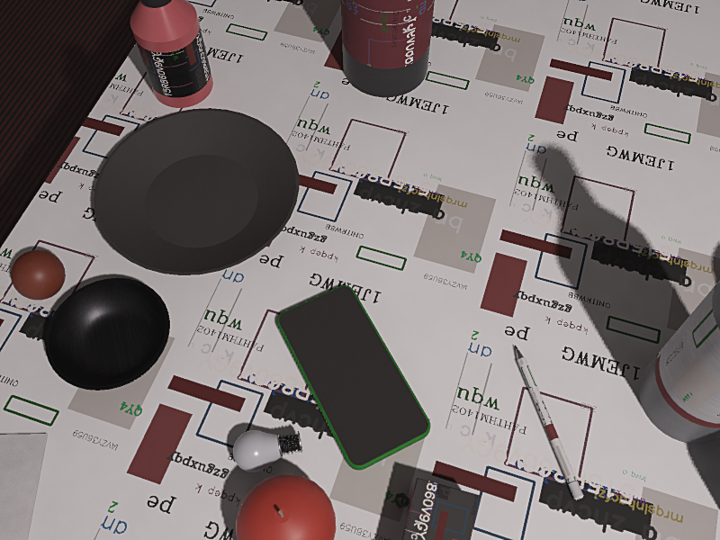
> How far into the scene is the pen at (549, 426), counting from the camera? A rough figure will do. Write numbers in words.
fifty-nine centimetres
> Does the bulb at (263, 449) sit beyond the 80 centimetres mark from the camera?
no
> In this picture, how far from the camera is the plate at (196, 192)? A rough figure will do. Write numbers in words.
seventy-one centimetres
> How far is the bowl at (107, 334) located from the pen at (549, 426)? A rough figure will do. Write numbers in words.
thirty-seven centimetres
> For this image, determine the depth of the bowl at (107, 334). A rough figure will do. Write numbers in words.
sixty-four centimetres
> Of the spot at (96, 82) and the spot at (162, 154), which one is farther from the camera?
the spot at (96, 82)
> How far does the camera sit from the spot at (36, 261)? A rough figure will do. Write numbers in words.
sixty-three centimetres
